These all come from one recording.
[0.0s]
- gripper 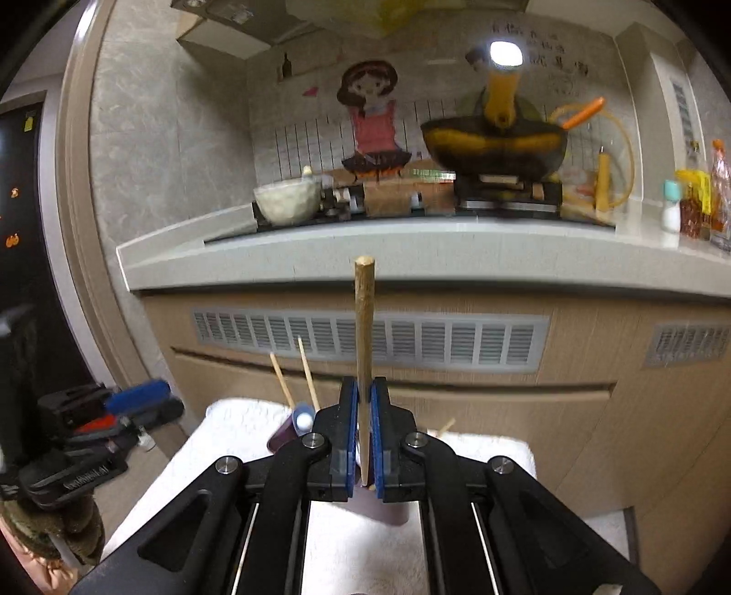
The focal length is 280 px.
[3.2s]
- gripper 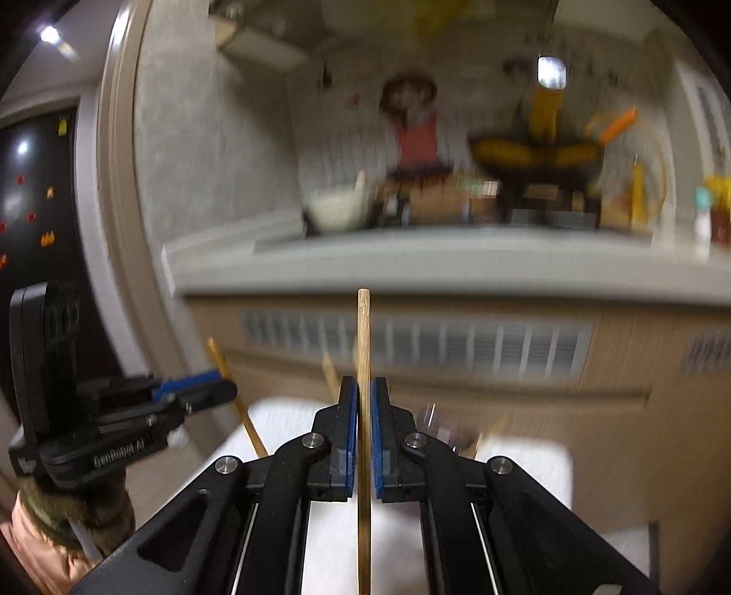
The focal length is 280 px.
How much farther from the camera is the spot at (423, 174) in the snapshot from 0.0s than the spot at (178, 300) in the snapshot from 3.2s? 18.8cm
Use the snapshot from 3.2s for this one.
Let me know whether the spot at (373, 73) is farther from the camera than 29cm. yep
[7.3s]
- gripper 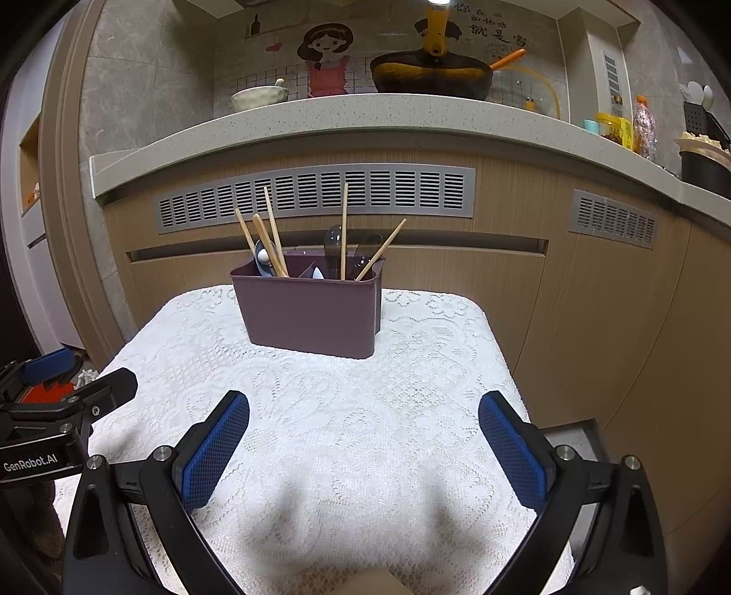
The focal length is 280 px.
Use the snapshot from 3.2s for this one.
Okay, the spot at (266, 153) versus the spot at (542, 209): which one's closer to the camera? the spot at (542, 209)
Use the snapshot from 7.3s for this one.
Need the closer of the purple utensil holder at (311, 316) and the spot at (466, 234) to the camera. the purple utensil holder at (311, 316)
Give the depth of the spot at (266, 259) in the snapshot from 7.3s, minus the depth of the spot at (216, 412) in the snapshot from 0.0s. -14.6cm
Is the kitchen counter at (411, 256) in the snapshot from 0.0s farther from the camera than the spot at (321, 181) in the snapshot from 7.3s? nope
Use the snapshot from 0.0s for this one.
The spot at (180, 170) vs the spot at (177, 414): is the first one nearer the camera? nope
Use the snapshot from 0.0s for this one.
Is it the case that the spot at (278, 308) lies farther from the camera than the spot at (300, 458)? yep
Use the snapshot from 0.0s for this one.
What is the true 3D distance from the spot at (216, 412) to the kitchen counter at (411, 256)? 49.8cm
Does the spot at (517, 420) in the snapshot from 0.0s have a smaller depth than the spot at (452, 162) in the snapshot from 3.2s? yep
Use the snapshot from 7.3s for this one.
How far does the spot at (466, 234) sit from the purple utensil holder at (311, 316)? 28.3cm
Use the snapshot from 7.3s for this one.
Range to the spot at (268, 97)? 38.9cm
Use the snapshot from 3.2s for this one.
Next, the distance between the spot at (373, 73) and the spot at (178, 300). 90.8cm
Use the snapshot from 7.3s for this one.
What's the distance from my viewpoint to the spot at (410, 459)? 21.8cm
